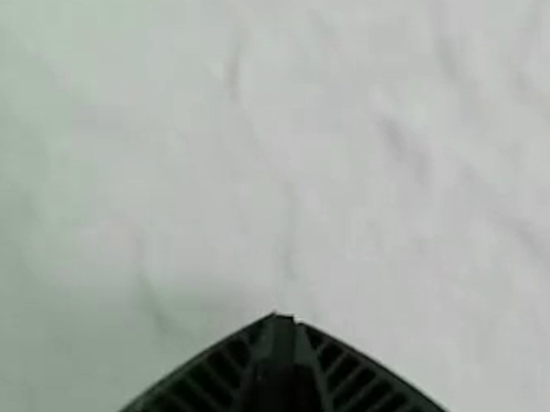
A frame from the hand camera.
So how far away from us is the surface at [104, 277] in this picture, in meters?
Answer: 0.160
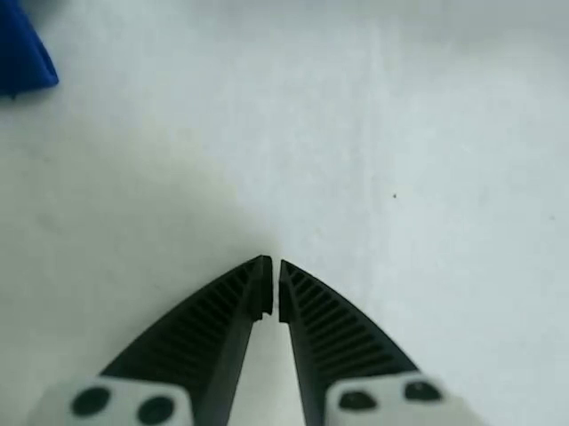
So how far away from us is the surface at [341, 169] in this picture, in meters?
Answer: 0.130
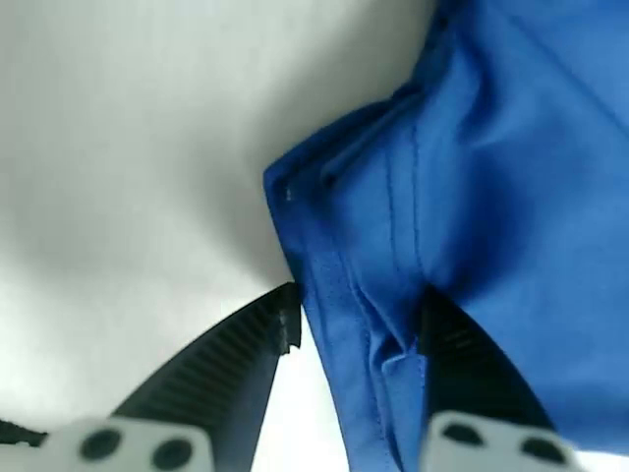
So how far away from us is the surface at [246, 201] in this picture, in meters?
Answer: 0.117
